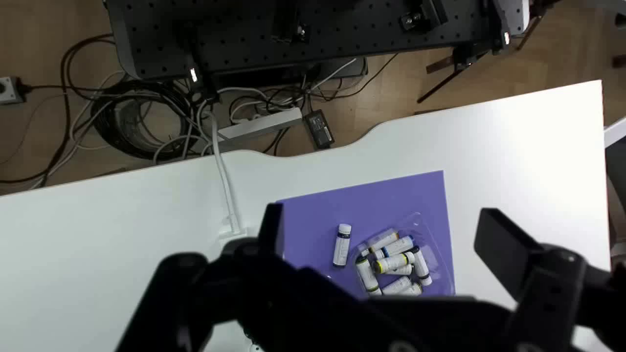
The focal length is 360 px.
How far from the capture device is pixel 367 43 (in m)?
0.63

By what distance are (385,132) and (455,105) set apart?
112.5cm

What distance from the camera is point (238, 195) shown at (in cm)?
62.1

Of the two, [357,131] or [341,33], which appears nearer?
[341,33]

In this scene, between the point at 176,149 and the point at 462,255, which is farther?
the point at 176,149

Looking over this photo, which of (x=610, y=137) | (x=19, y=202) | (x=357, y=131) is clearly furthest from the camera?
(x=357, y=131)

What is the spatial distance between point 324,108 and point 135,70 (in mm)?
995

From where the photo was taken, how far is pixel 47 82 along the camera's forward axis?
116.4 centimetres

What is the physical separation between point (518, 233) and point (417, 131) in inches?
22.17

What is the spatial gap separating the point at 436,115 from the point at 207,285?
0.64 m

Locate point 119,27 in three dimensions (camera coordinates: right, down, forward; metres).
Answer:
(-0.298, -0.230, 0.548)

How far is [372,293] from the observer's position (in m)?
0.67

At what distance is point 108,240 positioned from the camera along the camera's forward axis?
591mm

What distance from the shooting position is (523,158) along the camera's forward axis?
2.376ft

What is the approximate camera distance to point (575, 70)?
1.74 metres

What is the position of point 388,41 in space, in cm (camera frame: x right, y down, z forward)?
(12.8, -24.1, 63.4)

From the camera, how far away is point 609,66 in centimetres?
177.7

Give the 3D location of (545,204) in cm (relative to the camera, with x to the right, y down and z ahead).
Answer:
(47.9, 5.5, 74.9)

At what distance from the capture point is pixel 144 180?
0.59 m

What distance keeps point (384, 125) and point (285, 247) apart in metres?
0.29

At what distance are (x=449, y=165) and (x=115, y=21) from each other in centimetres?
62.0

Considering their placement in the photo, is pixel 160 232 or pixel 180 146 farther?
pixel 180 146

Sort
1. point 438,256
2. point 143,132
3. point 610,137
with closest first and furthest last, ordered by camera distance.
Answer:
point 438,256, point 610,137, point 143,132
